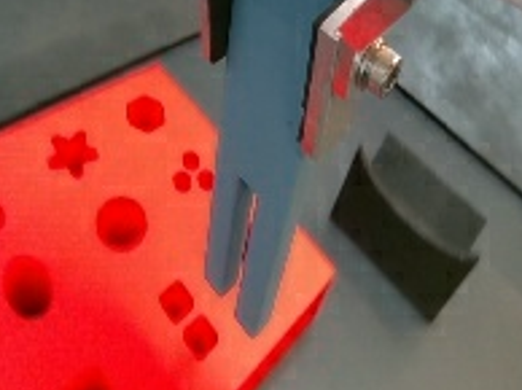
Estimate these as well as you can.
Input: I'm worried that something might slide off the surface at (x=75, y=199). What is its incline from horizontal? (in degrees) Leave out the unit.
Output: 1
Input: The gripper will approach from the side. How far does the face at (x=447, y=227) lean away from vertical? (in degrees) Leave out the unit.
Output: 39
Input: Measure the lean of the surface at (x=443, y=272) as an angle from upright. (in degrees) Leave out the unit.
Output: 0
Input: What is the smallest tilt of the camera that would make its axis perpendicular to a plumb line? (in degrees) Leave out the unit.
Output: 46
